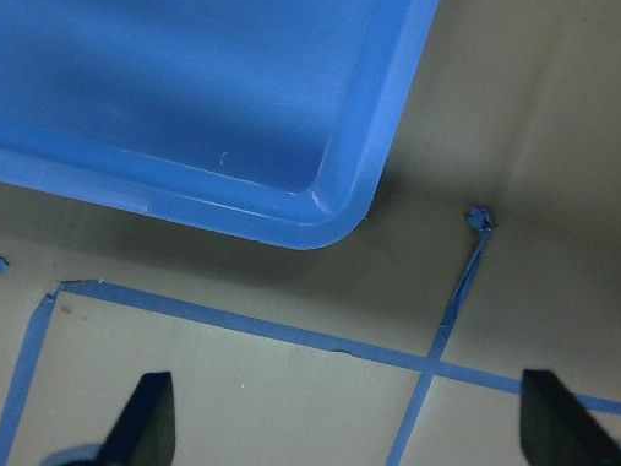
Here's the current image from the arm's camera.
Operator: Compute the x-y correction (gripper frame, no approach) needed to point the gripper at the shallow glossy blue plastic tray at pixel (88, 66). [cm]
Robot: It's 12.0 cm left and 9.7 cm up in the gripper's frame.
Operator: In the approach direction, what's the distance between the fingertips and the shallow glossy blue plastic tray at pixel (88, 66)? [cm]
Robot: 13.1 cm ahead.
